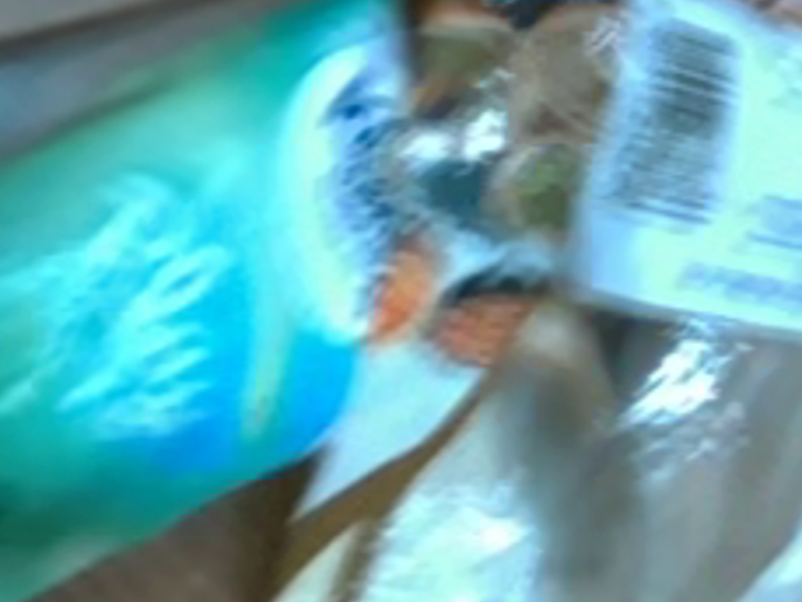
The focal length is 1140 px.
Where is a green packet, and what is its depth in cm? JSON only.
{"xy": [57, 236], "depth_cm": 12.0}
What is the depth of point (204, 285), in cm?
12.7
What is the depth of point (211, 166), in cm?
12.5
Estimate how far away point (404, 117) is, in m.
0.135
